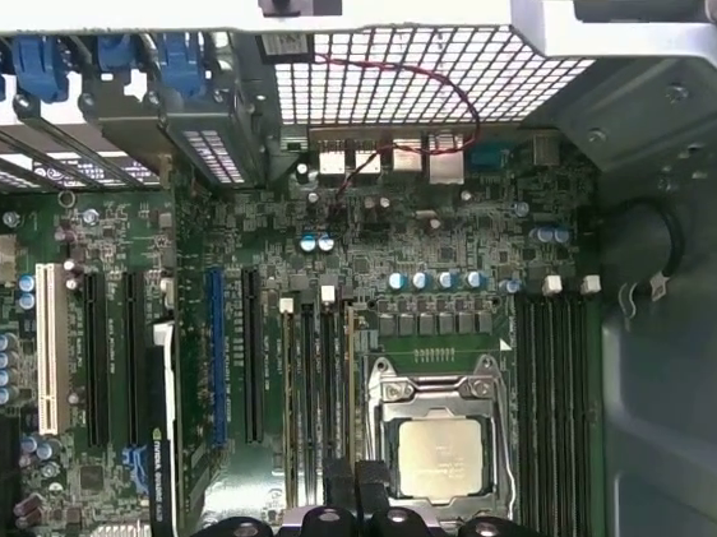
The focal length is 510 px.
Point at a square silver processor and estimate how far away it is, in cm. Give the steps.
Position in the image: (440, 453)
Endpoints: (398, 461), (482, 461)
Span in pixels = 482 - 398 = 84 px
True span ≈ 4.4 cm
Distance = focal length * true span / span in pixels = 510 * 4.4 / 84 = 26.7 cm
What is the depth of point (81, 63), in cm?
15.3
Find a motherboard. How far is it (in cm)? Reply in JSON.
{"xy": [204, 345], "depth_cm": 23.3}
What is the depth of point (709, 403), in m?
0.200
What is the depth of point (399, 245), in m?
0.269
